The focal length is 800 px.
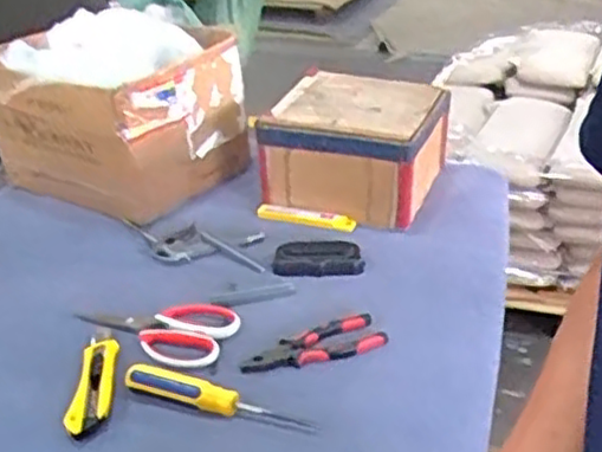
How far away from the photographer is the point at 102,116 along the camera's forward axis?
1007 millimetres

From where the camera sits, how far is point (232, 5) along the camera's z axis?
2.714m

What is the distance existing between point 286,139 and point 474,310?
325mm

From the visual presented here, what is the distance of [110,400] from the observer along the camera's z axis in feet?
2.524

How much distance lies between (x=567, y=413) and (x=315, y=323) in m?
0.548

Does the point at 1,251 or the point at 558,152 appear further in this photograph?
the point at 558,152

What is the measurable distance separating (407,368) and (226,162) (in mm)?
462

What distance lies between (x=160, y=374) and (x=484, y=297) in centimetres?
39.3

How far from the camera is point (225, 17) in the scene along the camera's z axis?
8.730 ft

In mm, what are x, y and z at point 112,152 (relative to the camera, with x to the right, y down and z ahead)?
(-240, -94, 1037)

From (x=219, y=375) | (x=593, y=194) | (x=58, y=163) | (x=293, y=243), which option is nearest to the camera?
(x=219, y=375)

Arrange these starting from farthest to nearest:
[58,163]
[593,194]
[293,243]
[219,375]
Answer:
1. [593,194]
2. [58,163]
3. [293,243]
4. [219,375]

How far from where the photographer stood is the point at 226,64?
1.113 metres

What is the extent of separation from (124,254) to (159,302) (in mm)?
94

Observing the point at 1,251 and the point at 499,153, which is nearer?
the point at 1,251

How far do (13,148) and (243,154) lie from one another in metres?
0.314

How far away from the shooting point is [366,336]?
0.856 meters

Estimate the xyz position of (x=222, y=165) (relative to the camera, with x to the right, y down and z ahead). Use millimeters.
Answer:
(-112, -87, 1163)

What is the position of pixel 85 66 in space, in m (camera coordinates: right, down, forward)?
(-0.298, -0.220, 1.131)

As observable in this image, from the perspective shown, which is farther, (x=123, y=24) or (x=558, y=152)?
(x=558, y=152)

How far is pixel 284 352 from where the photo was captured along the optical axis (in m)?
0.845

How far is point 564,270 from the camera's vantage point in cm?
206.0

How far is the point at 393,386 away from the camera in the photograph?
0.817 m
